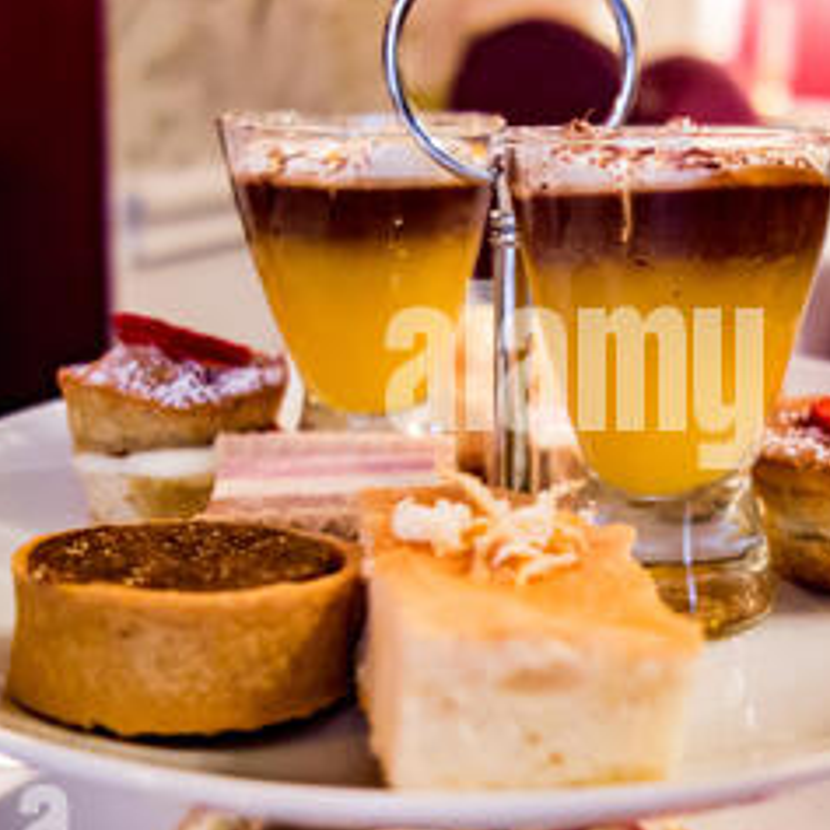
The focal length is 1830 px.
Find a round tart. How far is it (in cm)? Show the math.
Pixel: (183, 625)
Edges: (15, 632), (358, 618)
Span in the image = √((358 - 15)² + (632 - 618)²) = 343 px
True span ≈ 5.1 cm
Distance from the camera = focal length · true span / span in the image = 1830 · 5.1 / 343 = 27.2 cm
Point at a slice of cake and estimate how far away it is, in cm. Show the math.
Pixel: (516, 646)
Edges: (369, 565), (681, 740)
Span in the image = √((681 - 369)² + (740 - 565)²) = 358 px
True span ≈ 5.0 cm
Distance from the camera = focal length · true span / span in the image = 1830 · 5.0 / 358 = 25.6 cm
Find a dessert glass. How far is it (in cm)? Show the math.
Pixel: (674, 323)
Edges: (660, 127), (709, 632)
Span in the image = √((709 - 660)² + (632 - 127)²) = 507 px
True span ≈ 8.9 cm
Distance from the camera = focal length · true span / span in the image = 1830 · 8.9 / 507 = 32.1 cm
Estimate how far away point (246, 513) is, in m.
0.30
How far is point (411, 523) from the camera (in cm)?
27.8
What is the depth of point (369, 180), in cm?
35.4
